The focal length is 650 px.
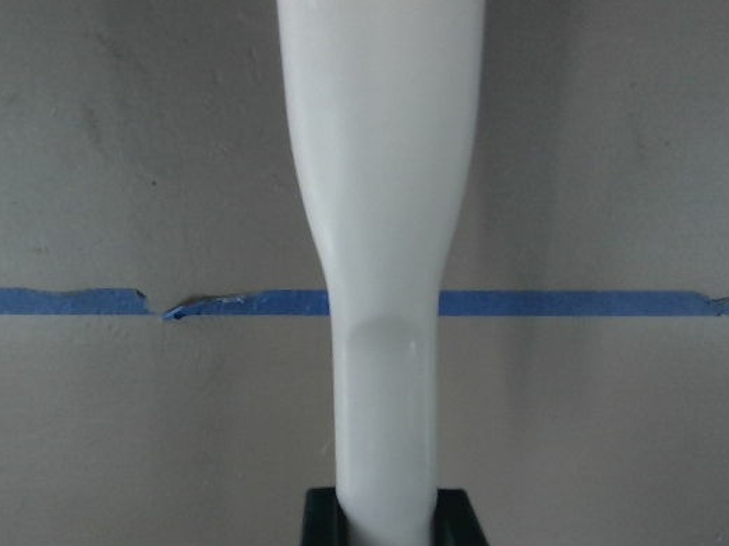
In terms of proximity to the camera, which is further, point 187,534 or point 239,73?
point 187,534

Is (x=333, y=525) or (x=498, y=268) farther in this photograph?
(x=498, y=268)

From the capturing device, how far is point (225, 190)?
197mm

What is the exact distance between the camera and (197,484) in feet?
0.81

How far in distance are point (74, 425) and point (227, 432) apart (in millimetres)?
56

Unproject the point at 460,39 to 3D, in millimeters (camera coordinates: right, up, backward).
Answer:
(19, 47, -132)

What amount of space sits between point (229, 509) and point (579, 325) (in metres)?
0.15

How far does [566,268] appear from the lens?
21.7 centimetres

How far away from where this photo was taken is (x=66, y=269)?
0.20m

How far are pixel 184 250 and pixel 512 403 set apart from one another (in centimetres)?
13.0

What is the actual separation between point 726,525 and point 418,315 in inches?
8.72

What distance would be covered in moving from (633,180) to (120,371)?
0.18m

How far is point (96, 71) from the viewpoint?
0.18 m

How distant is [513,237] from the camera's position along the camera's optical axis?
21.1 centimetres

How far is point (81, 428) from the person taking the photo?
232 mm

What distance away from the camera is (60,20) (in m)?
0.17

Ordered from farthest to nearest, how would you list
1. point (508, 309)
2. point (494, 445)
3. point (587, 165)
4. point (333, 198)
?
point (494, 445) > point (508, 309) > point (587, 165) > point (333, 198)

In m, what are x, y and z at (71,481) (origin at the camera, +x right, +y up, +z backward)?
(-0.113, -0.081, -0.243)

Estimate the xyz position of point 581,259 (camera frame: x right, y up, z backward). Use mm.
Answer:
(71, 4, -216)

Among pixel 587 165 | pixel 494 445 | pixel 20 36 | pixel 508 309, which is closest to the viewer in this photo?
pixel 20 36

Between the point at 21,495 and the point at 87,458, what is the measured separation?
0.03 metres

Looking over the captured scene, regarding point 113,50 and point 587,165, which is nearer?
point 113,50

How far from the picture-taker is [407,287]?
0.451 feet
